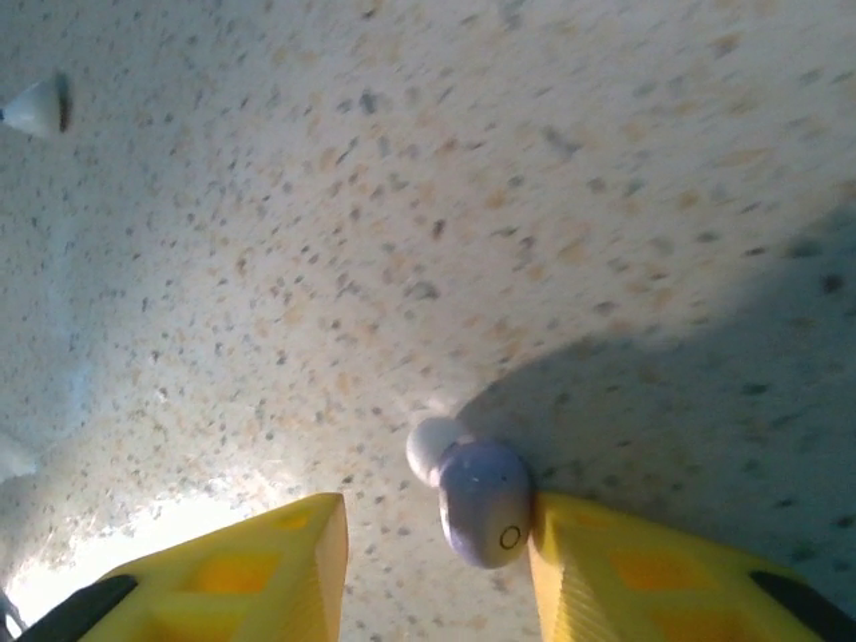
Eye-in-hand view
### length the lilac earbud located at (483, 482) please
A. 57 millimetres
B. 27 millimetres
B

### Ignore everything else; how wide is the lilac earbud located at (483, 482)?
16 millimetres.

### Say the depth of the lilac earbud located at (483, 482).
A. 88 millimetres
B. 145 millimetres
A

